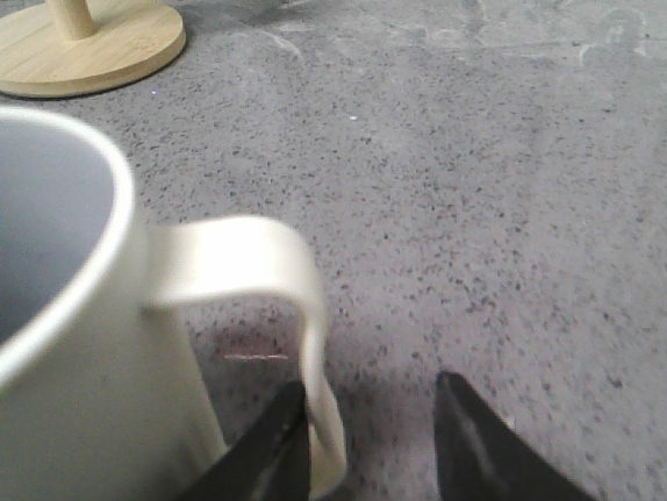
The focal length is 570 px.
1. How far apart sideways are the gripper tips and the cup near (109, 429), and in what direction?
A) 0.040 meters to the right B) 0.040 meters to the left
B
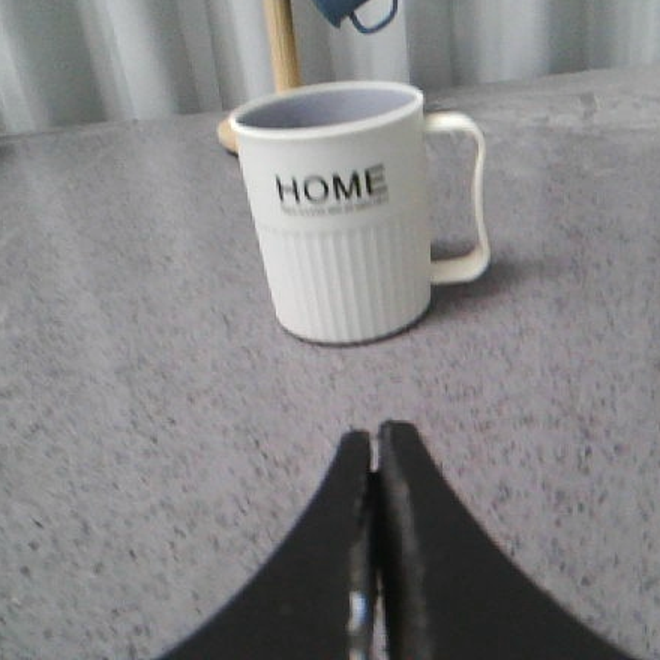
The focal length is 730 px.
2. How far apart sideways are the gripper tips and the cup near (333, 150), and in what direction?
0.017 meters to the left
